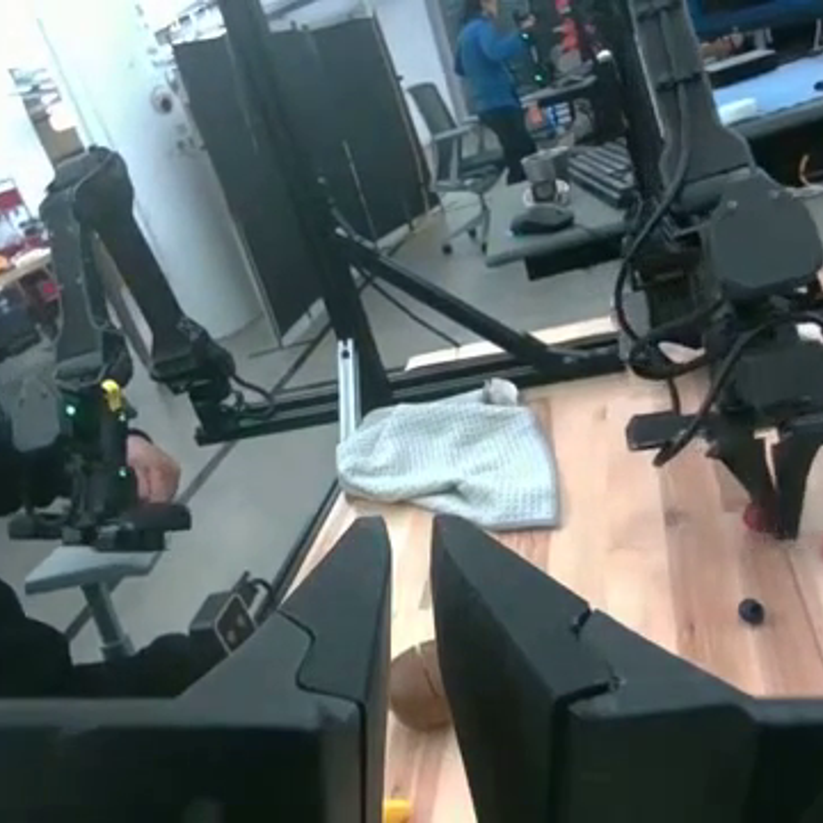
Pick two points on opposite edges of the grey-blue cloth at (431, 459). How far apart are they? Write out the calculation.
True span: about 21.8 cm
Endpoints: (337, 467), (551, 451)
Span in the image = sqrt((551 - 337)^2 + (467 - 451)^2) = 215 px
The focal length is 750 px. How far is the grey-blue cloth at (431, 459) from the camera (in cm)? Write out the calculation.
Distance = focal length * true span / span in the image = 750 * 21.8 / 215 = 76.0 cm
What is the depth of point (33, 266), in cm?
356.1
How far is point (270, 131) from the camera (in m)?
0.815
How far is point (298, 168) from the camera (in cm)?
82.6
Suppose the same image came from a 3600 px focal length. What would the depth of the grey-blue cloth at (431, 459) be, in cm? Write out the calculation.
Distance = focal length * true span / span in the image = 3600 * 21.8 / 215 = 365.0 cm
